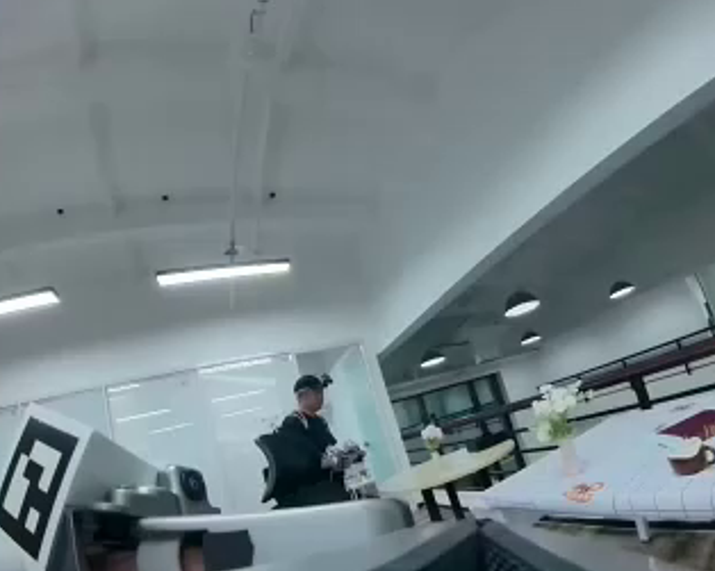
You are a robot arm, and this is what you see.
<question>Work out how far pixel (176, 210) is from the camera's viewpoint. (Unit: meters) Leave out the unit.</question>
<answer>3.70</answer>
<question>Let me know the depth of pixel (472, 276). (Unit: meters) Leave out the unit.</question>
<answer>2.84</answer>
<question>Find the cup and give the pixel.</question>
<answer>(691, 458)</answer>
